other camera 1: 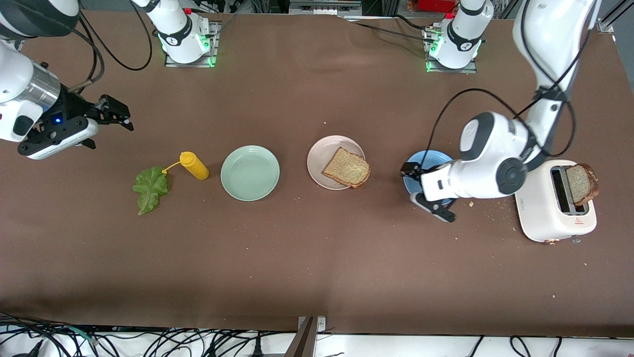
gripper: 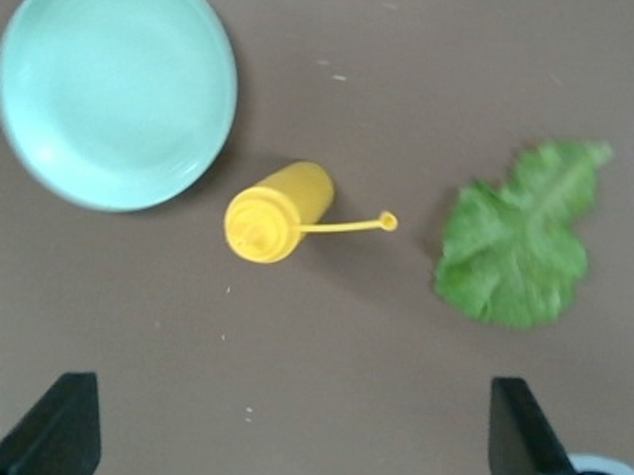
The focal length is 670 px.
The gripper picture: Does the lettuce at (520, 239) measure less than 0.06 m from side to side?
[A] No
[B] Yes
[A]
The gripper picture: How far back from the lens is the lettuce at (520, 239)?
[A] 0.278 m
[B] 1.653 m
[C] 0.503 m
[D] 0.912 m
[C]
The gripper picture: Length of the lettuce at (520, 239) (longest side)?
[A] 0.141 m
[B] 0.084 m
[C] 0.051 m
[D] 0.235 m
[A]
